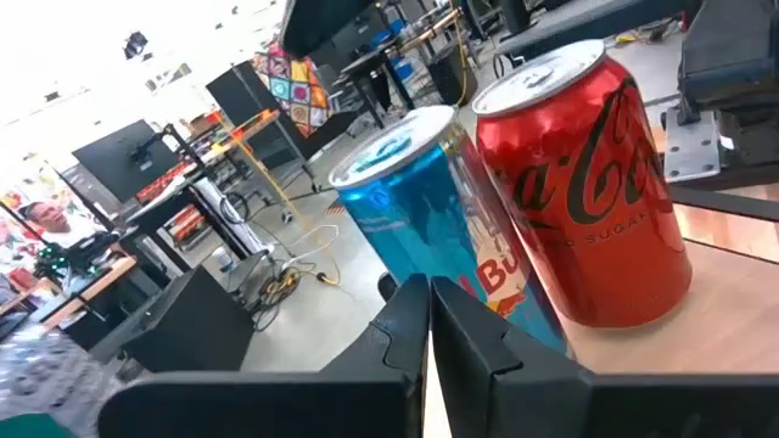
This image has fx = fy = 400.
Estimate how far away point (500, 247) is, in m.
0.141
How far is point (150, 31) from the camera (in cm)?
444.9
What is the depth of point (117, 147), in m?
2.634
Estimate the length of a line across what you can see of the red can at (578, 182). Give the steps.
Real size ≈ 12.8 cm
Edges: (537, 57), (627, 328)
Apparent size = √((627 − 537)² + (328 − 57)²) = 286 px
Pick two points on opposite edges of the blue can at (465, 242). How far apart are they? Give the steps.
Real size ≈ 4.9 cm
Edges: (394, 278), (511, 220)
Apparent size = √((511 − 394)² + (278 − 220)²) = 131 px
